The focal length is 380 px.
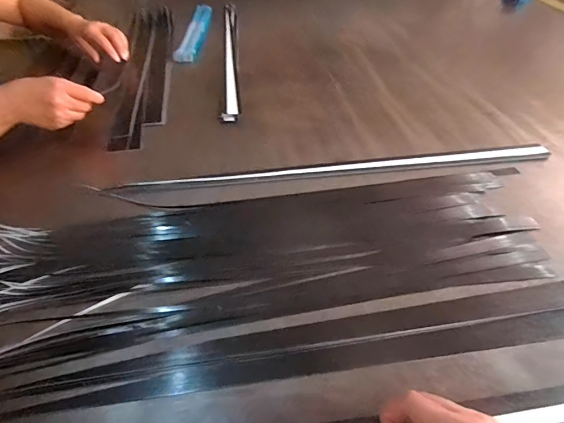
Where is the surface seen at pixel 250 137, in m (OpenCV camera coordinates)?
(-0.054, -0.126, 0.642)

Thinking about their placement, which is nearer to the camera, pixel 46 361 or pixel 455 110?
pixel 46 361

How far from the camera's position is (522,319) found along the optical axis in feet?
1.294

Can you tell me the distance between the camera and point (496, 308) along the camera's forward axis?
1.333ft

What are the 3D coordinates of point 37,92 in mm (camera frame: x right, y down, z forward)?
(-369, -180, 569)

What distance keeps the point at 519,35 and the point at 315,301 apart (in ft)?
4.211

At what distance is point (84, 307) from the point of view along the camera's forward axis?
1.311 feet

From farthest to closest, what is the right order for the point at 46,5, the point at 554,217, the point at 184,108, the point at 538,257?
the point at 46,5
the point at 184,108
the point at 554,217
the point at 538,257

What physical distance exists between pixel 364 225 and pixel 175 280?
244 millimetres

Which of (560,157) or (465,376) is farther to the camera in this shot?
(560,157)

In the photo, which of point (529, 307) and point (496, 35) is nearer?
point (529, 307)

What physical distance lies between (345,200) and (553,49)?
104.1 cm

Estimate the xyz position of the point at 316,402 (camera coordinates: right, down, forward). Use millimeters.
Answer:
(31, 169, 335)

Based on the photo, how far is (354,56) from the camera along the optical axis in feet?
3.002

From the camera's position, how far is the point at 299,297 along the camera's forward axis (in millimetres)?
417

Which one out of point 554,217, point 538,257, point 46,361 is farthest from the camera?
point 554,217

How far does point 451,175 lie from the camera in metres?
0.555

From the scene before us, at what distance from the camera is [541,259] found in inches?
17.86

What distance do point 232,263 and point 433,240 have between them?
9.86 inches

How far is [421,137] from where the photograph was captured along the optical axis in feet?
2.117

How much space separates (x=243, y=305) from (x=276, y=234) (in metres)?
0.110

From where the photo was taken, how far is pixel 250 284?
0.426 metres

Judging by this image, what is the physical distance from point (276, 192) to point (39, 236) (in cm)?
31.2
